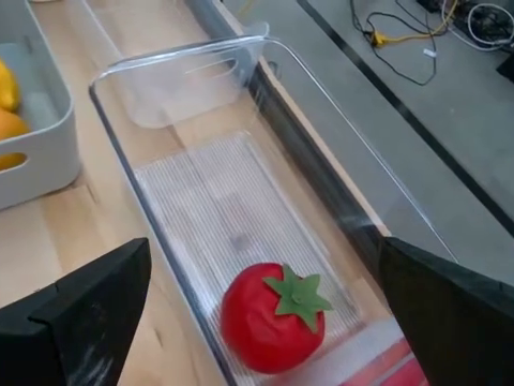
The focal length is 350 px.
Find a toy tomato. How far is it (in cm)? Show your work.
Location: (274, 306)
Opposite edges: (222, 306), (324, 330)
Size in the image = sqrt((324 - 222)^2 + (330 - 306)^2) = 105 px
Physical size: about 6.5 cm
Distance from the camera = focal length * physical size / size in the image = 350 * 6.5 / 105 = 21.7 cm
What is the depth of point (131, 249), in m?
0.094
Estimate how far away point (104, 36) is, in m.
0.341
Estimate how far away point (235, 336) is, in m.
0.212
